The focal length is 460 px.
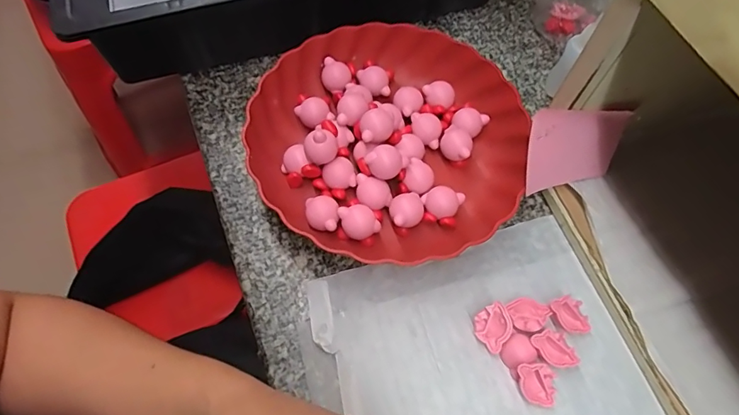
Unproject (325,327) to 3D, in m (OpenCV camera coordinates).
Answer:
(-0.035, 0.095, 0.364)

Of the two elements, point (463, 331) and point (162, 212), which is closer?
point (463, 331)

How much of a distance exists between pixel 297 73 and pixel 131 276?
1.252ft

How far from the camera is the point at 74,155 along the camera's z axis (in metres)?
1.515

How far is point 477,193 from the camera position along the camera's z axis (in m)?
0.423

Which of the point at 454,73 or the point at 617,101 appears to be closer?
the point at 617,101

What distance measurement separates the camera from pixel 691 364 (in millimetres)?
347

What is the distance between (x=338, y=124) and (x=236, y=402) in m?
0.263

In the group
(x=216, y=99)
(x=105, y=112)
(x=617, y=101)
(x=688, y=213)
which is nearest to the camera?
(x=617, y=101)

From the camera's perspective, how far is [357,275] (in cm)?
38.9

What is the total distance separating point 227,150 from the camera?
1.450 ft

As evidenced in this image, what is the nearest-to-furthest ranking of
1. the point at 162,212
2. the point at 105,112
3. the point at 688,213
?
the point at 688,213
the point at 162,212
the point at 105,112

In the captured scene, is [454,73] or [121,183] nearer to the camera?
[454,73]

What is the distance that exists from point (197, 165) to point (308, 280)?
450 mm

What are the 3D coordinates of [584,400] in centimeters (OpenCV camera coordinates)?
(16.2, 14.6, 34.9)

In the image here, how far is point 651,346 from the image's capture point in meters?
0.352

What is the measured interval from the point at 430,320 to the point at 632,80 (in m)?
0.236

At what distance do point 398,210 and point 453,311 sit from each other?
9.4 centimetres

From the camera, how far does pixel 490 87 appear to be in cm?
44.0

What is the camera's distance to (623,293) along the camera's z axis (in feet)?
1.211

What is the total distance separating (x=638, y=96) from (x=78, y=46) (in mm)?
918

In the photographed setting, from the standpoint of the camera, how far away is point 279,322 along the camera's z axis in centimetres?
36.9

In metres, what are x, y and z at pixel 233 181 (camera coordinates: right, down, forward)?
(-0.126, -0.024, 0.426)
